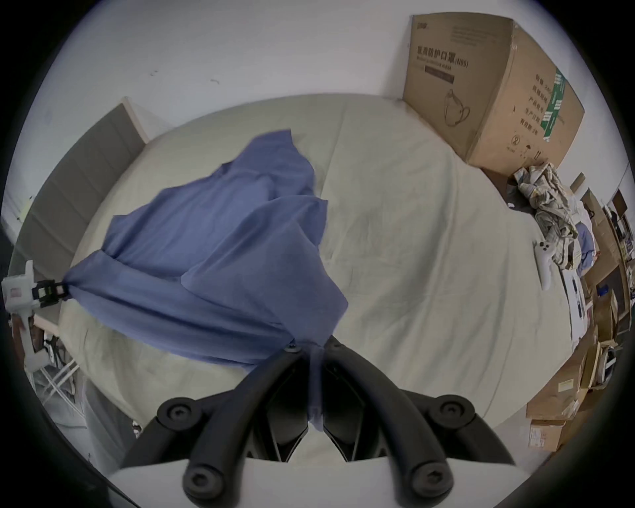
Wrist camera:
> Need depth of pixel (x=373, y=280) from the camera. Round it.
0.24 m
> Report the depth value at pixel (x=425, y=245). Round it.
0.26 m
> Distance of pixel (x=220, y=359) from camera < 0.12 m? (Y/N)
N
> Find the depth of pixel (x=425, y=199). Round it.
0.31 m
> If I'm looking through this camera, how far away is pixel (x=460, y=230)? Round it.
0.27 m
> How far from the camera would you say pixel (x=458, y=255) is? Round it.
0.25 m
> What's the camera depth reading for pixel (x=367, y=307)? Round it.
0.23 m
